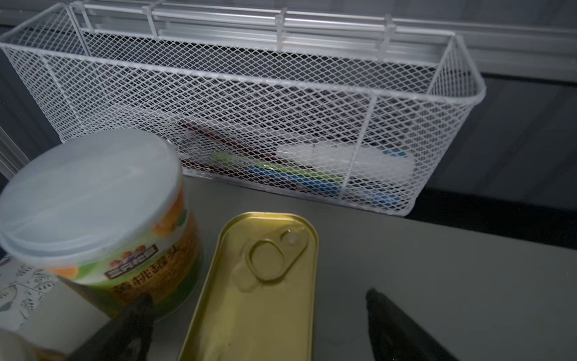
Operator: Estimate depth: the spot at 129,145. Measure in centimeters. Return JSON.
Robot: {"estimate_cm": 10.9}
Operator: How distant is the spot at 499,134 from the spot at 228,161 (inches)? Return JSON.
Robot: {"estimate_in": 11.9}
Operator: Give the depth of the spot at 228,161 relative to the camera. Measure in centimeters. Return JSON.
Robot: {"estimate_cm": 23.0}
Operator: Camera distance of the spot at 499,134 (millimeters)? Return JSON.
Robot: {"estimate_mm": 284}
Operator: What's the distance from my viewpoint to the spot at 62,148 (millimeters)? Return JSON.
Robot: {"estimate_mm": 104}
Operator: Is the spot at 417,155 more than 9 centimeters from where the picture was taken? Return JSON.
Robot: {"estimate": true}
